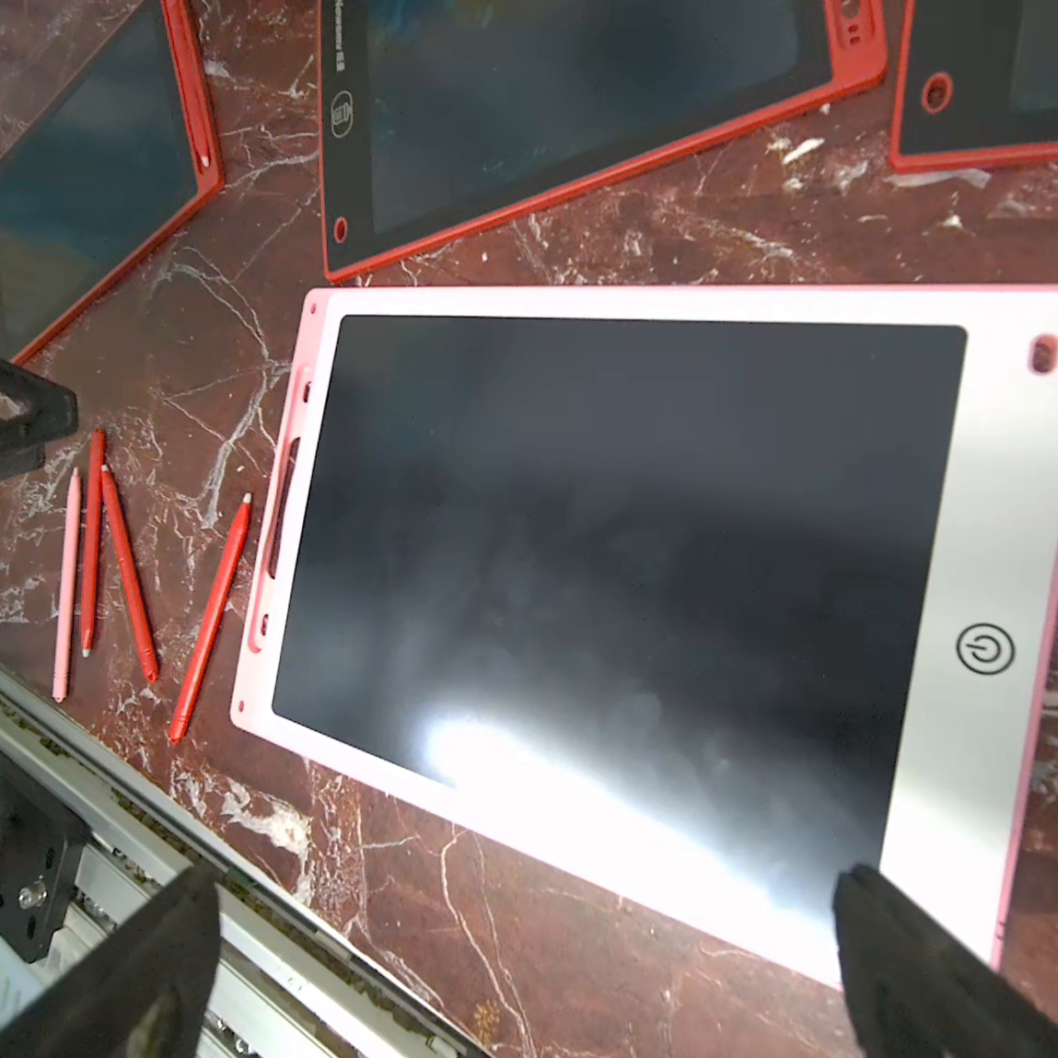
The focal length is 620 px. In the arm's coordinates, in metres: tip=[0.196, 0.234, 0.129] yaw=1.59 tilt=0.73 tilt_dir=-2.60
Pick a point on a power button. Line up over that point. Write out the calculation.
Power button: pixel (985, 648)
Spot straight below the gripper: (674, 768)
Gap right in the picture ≈ 0.085 m
Gap up in the picture ≈ 0.036 m
Picture right, in the arm's axes = (cos(yaw), sin(yaw)) = (cos(1.59), sin(1.59)) = (-0.019, 1.000)
Picture up, in the arm's axes = (-sin(yaw), cos(yaw)) = (-1.000, -0.019)
Move = gap right × picture right + gap up × picture up = 0.085 × (-0.019, 1.000) + 0.036 × (-1.000, -0.019) = (-0.038, 0.084) m
New position = tip + move = (0.196, 0.234) + (-0.038, 0.084) = (0.158, 0.318) m
Distance to move = √((-0.038)² + 0.084²) = 0.092 m
Lined up before the move (within 0.02 m)? 0.092 ≥ 0.02, so no
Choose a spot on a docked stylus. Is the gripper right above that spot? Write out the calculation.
Docked stylus: pixel (199, 97)
Spot straight below the gripper: (674, 768)
Gap right in the picture ≈ -0.238 m
Gap up in the picture ≈ 0.306 m
Picture right, in the arm's axes = (cos(yaw), sin(yaw)) = (cos(1.59), sin(1.59)) = (-0.019, 1.000)
Picture up, in the arm's axes = (-sin(yaw), cos(yaw)) = (-1.000, -0.019)
Move = gap right × picture right + gap up × picture up = -0.238 × (-0.019, 1.000) + 0.306 × (-1.000, -0.019) = (-0.301, -0.244) m
New position = tip + move = (0.196, 0.234) + (-0.301, -0.244) = (-0.105, -0.010) m
Distance to move = √((-0.301)² + (-0.244)²) = 0.387 m
Lined up (within 0.02 m)? 0.387 ≥ 0.02, so no
